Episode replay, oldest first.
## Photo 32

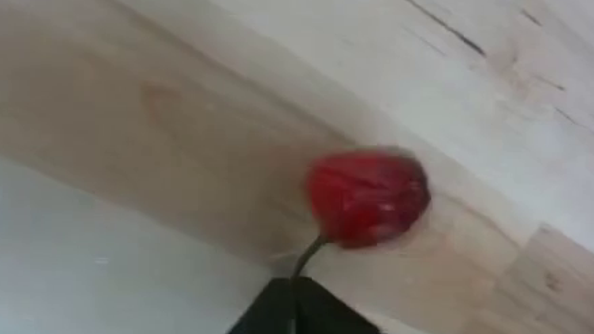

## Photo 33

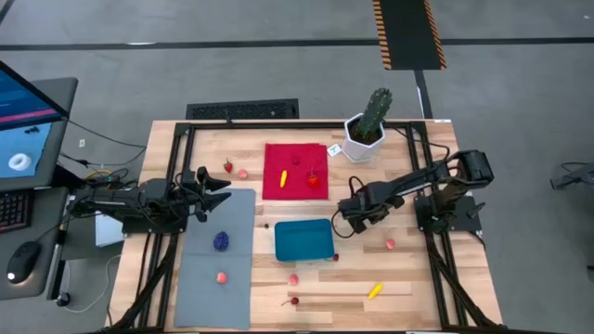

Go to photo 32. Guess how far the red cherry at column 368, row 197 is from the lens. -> 9.5 centimeters.
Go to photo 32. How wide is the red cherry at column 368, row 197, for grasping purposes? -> 2.7 centimeters.
